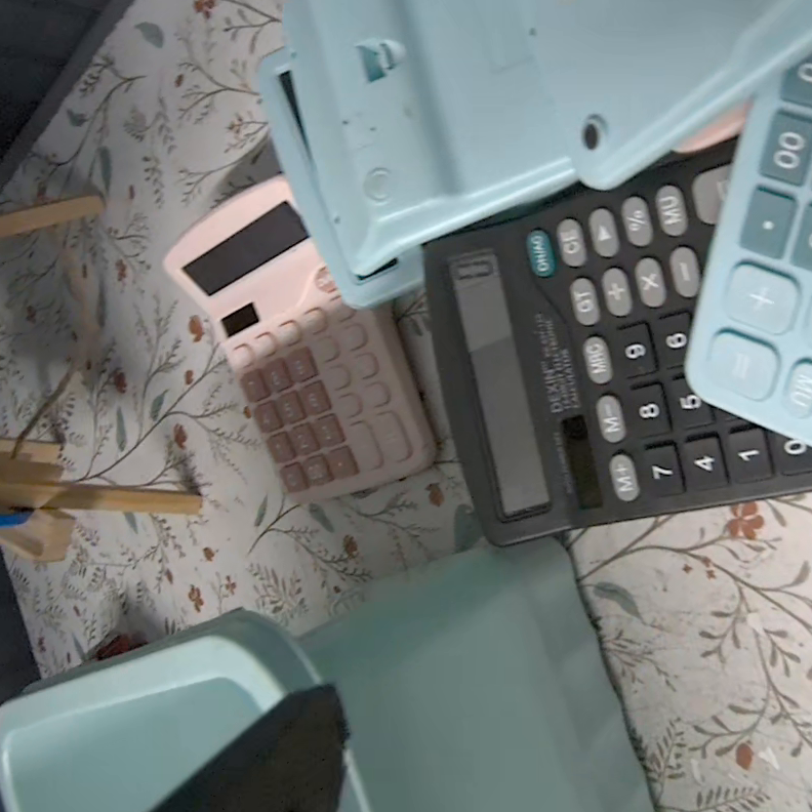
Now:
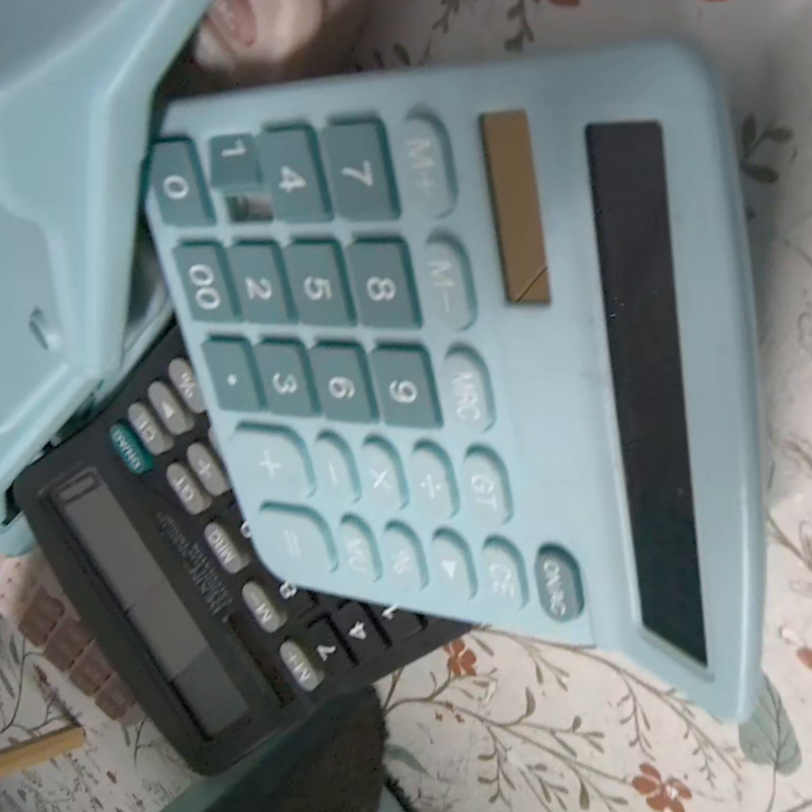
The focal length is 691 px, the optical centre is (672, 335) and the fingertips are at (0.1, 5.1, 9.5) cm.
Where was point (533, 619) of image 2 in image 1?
out of view
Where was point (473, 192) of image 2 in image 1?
out of view
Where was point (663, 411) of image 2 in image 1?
out of view
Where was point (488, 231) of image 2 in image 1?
out of view
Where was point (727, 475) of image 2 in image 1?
out of view
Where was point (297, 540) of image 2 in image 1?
[747, 365]
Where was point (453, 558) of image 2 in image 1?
out of view
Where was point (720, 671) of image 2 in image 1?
out of view
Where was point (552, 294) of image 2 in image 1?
out of view
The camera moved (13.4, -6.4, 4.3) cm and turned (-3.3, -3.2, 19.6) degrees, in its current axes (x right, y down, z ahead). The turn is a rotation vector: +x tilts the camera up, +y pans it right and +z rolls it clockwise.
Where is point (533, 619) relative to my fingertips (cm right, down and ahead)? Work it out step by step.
In image 1: out of view, so can't triangulate
Estimated depth ≈ 16.2 cm
Right of the camera ≈ -3.3 cm
Down from the camera ≈ 6.2 cm
From the fingertips = (right, down, depth) − fingertips = (-3.3, 6.2, 16.2) − (0.1, 5.1, 9.5) = (-3.4, 1.1, 6.7) cm
Is that point where the fingertips would close? no
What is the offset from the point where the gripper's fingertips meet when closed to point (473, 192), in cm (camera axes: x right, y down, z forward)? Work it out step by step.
In image 1: out of view, so can't triangulate
Estimated depth ≈ 13.0 cm
Right of the camera ≈ -3.7 cm
Down from the camera ≈ -2.5 cm
From the fingertips = (right, down, depth) − fingertips = (-3.7, -2.5, 13.0) − (0.1, 5.1, 9.5) = (-3.8, -7.6, 3.5) cm
Is that point where the fingertips would close? no
